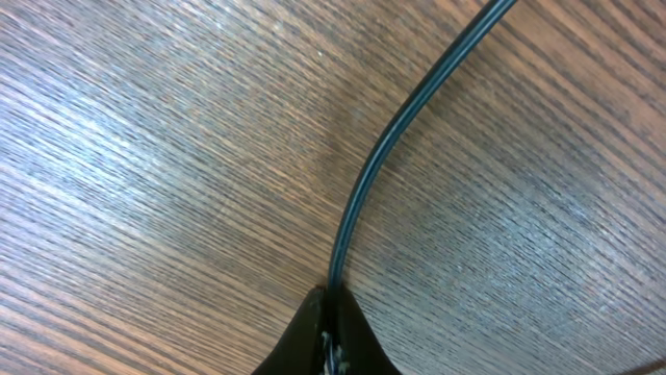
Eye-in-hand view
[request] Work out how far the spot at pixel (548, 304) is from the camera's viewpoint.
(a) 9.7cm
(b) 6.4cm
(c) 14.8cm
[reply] a
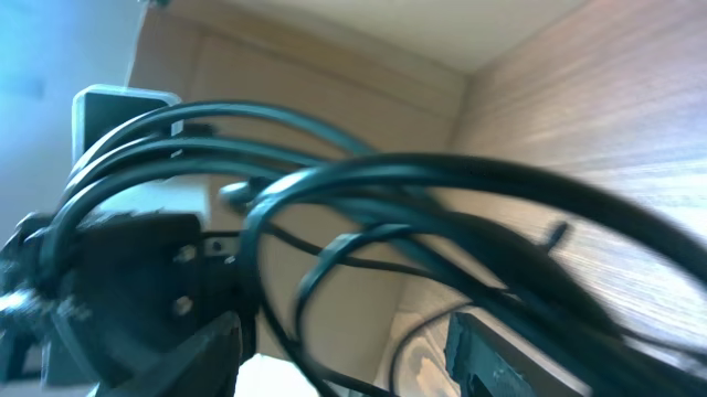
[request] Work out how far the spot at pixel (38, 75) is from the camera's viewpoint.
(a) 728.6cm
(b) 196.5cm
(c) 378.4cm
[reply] b
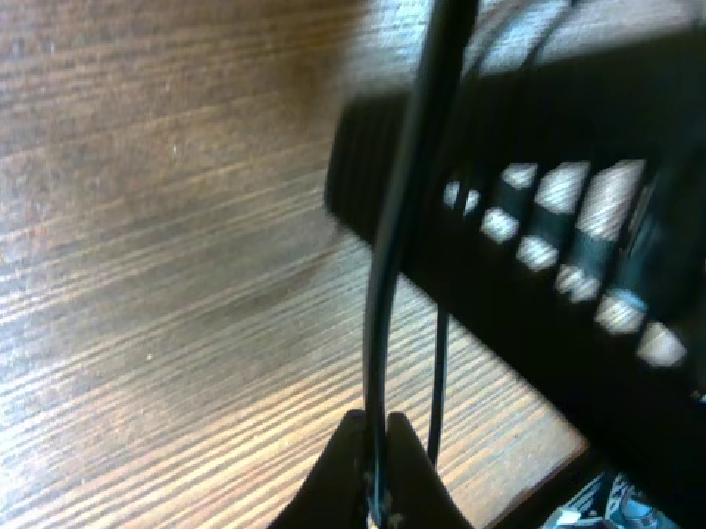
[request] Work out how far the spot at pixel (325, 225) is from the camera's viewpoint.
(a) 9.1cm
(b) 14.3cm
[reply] b
